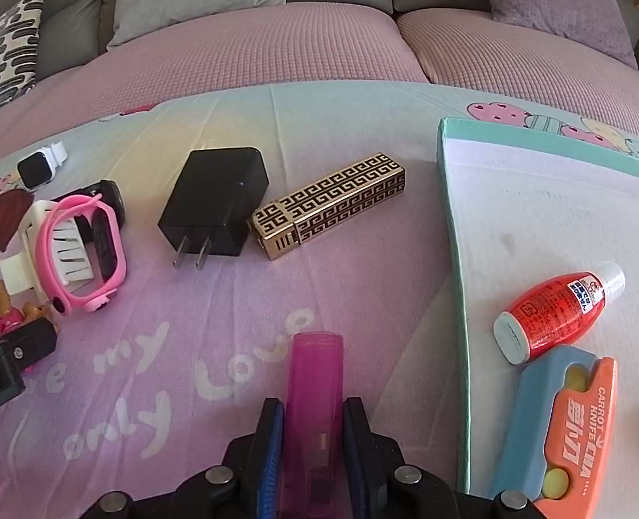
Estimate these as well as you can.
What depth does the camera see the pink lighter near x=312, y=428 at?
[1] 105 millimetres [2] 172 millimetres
1
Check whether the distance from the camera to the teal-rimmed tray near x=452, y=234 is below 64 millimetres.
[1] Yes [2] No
2
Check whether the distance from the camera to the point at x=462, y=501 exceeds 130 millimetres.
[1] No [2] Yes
1
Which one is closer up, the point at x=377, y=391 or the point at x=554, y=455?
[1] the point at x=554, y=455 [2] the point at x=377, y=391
1
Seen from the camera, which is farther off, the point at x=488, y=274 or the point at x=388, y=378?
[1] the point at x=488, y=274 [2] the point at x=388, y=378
1
